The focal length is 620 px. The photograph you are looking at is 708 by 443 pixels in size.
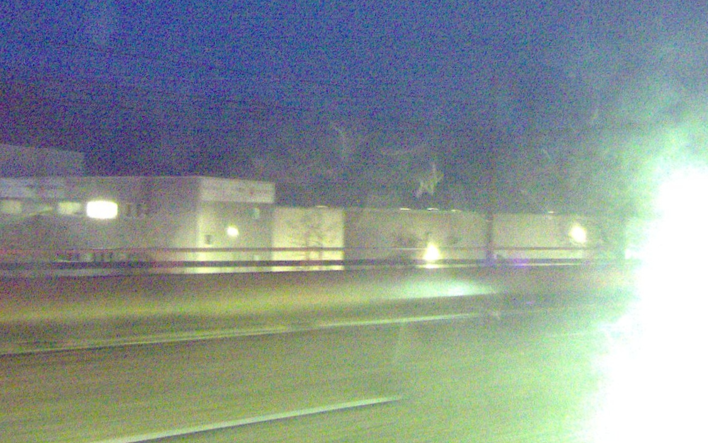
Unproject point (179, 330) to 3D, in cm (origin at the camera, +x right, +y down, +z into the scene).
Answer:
(-226, 135, 786)

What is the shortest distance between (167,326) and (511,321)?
17.4ft

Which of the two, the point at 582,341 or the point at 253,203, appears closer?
the point at 582,341

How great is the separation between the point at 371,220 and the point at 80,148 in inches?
1269

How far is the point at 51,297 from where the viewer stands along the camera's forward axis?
7.17 m

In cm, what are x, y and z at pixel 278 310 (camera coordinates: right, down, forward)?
(-108, 123, 880)

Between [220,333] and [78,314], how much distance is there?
179 cm

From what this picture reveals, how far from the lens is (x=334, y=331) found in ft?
29.6

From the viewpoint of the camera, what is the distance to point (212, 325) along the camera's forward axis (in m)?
8.13

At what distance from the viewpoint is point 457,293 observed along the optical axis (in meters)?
10.8

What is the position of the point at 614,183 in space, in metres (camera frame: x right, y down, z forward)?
(20.34, -2.81, 49.85)

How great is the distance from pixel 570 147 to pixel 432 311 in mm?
42557

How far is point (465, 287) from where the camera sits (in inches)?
430

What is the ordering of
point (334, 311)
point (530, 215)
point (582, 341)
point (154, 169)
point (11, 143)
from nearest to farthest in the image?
point (582, 341), point (334, 311), point (154, 169), point (11, 143), point (530, 215)

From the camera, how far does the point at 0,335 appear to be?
6.79 metres

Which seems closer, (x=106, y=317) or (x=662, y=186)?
(x=106, y=317)

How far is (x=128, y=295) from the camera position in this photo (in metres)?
7.65

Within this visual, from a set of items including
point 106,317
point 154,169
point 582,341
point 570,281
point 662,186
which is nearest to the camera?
point 106,317

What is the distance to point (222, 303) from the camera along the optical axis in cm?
838

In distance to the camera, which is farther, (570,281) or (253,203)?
(253,203)

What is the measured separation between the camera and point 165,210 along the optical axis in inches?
1779

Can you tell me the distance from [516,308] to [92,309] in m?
7.32

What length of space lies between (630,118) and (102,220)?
38374 mm
